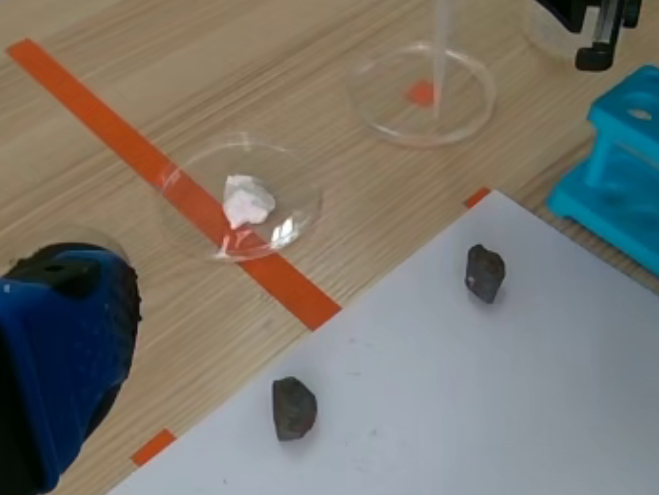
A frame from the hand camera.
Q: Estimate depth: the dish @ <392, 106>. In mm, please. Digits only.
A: 474
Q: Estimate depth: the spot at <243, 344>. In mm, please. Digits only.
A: 365
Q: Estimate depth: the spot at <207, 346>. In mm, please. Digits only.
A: 365
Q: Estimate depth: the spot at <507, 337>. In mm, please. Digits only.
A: 361
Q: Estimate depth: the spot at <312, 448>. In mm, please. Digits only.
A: 328
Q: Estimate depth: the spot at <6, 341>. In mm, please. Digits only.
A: 90
